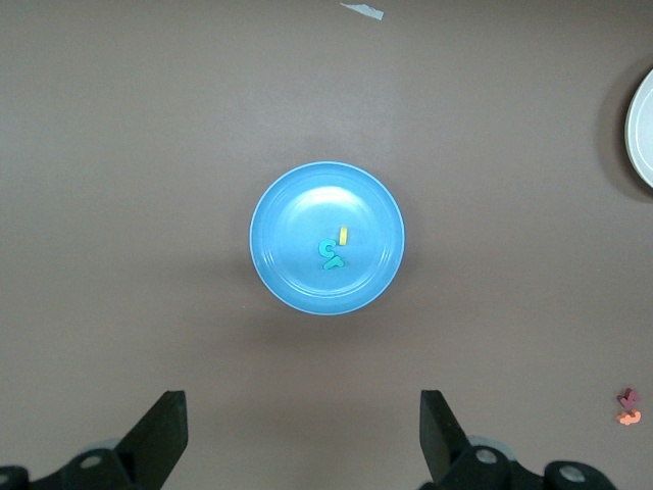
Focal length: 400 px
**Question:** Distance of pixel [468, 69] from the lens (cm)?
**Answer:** 49.8 cm or so.

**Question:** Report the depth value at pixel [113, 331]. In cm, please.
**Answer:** It's about 53.8 cm away.

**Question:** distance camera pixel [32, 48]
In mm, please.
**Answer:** It's about 480 mm away.

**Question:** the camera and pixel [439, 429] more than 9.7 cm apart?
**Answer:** yep

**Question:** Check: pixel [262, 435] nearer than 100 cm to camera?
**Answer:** yep

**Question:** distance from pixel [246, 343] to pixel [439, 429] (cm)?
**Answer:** Somewhere around 45.5 cm.

